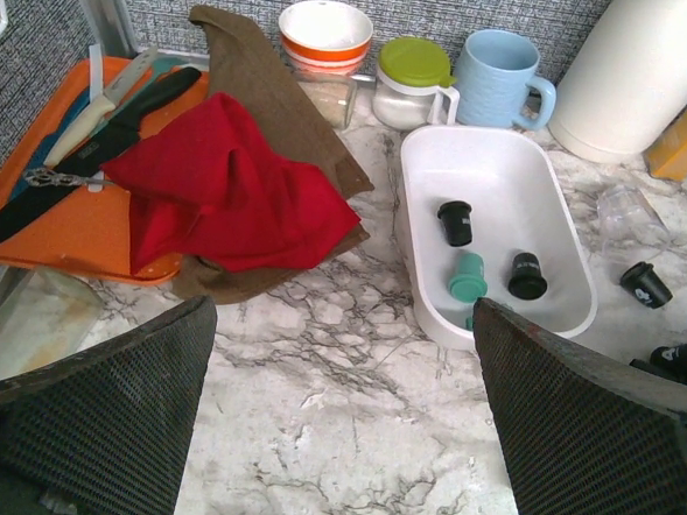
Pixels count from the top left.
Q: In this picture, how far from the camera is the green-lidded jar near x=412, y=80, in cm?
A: 50.9 cm
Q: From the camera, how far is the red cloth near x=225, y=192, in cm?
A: 34.8 cm
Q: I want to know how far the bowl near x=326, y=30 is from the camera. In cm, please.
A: 58.3 cm
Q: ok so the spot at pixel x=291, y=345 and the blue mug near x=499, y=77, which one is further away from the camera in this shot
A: the blue mug near x=499, y=77
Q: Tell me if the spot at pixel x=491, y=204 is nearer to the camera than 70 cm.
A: yes
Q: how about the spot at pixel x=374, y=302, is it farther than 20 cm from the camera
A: yes
